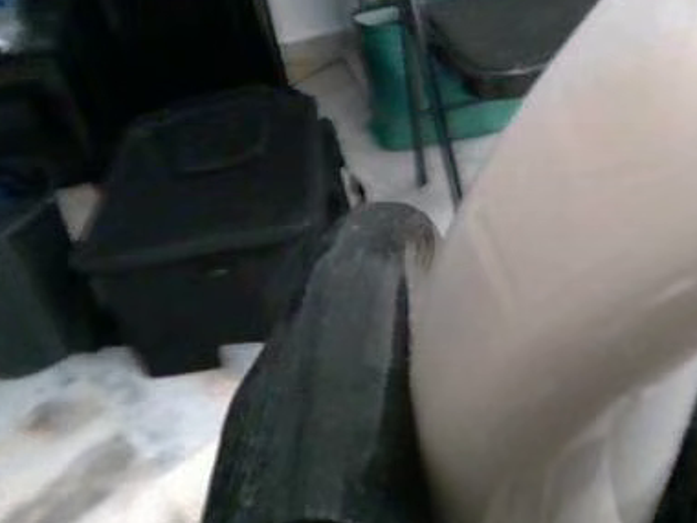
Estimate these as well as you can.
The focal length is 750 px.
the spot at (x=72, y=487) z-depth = 110.4 cm
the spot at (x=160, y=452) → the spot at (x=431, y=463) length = 111.9 cm
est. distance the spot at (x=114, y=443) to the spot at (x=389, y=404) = 116.8 cm
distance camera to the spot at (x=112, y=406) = 121.0 cm
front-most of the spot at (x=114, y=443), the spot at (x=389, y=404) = The spot at (x=389, y=404)
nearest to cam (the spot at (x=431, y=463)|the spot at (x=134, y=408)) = The spot at (x=431, y=463)
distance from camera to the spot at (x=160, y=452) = 111.7 cm
